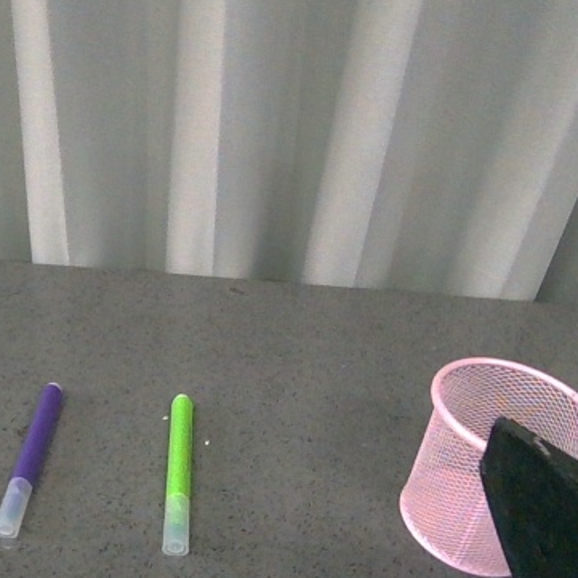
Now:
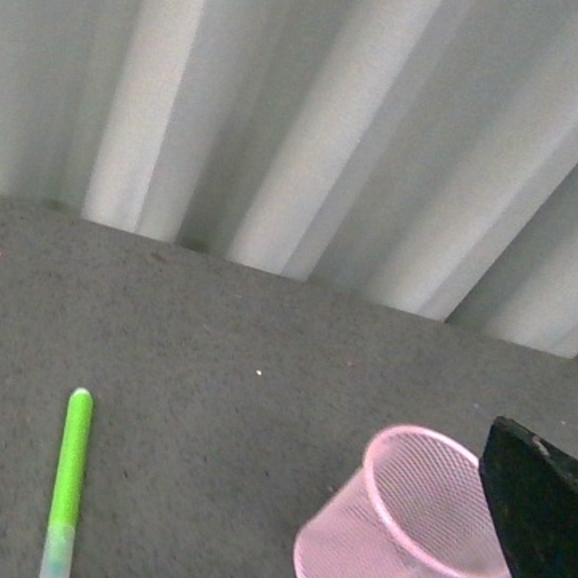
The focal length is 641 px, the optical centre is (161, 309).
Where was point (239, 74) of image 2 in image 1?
[269, 117]
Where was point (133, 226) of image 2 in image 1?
[210, 270]
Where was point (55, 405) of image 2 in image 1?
[160, 413]
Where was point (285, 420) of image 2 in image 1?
[375, 400]
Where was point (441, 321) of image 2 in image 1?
[529, 300]
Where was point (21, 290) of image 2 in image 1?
[121, 333]
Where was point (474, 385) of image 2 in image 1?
[573, 349]
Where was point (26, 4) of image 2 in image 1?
[86, 105]
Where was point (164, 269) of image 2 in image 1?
[243, 299]
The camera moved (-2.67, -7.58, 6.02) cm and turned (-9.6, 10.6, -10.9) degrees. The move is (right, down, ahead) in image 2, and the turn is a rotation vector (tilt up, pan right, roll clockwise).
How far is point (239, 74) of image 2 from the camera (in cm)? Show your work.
In image 1: (269, 117)
Lens distortion: small
With the camera's turn undone = (269, 117) rotated by (9.6, -10.6, 10.9) degrees = (199, 12)
Disparity in y = 12 - 74 = -62 px
Pixels from centre = 12 - 309 = -297 px
Depth = (focal length · move down - pixels from centre · move ahead) / disparity = (641 · (-7.58) - (-297) · 6.02) / (-62) = (-4858.78 - (-1787.94)) / (-62) = -3070.84 / (-62) = 49.5 cm
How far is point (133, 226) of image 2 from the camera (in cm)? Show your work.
In image 1: (210, 270)
Lens distortion: small
With the camera's turn undone = (210, 270) rotated by (9.6, -10.6, 10.9) degrees = (108, 159)
Disparity in y = 159 - 226 = -67 px
Pixels from centre = 159 - 309 = -150 px
Depth = (focal length · move down - pixels from centre · move ahead) / disparity = (641 · (-7.58) - (-150) · 6.02) / (-67) = (-4858.78 - (-903)) / (-67) = -3955.78 / (-67) = 59.0 cm
